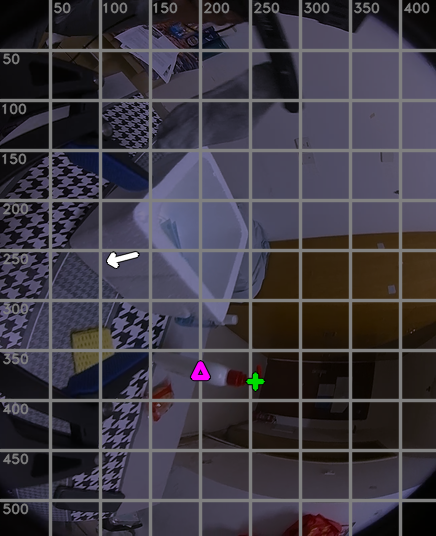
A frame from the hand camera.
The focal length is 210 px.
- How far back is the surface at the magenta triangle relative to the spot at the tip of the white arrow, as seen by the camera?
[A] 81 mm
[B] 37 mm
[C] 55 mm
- [A] 81 mm
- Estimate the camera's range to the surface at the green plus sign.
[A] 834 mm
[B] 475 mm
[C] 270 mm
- [C] 270 mm
